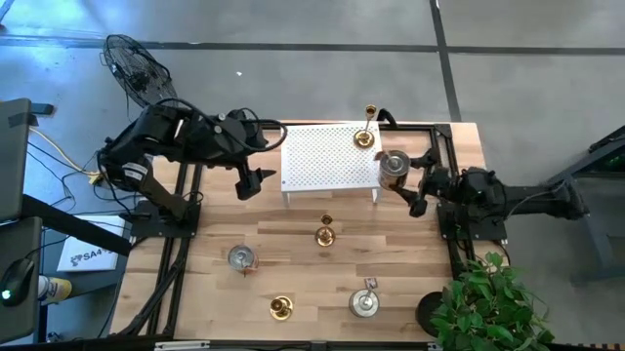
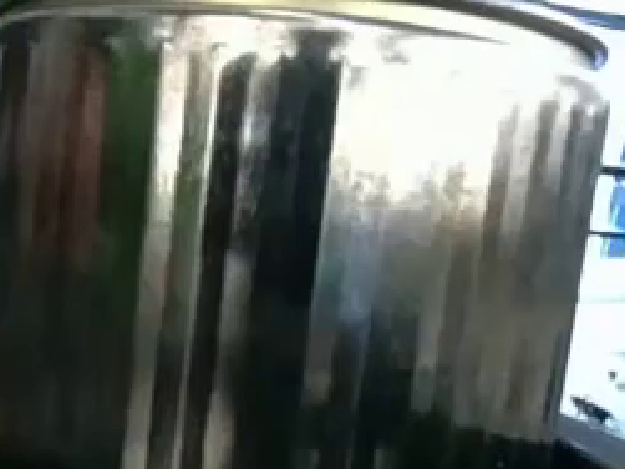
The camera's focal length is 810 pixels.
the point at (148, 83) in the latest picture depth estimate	68 mm.
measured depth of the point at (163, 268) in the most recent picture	69 mm.
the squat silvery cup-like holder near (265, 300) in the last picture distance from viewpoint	69 mm.
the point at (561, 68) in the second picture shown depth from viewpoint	79 mm.
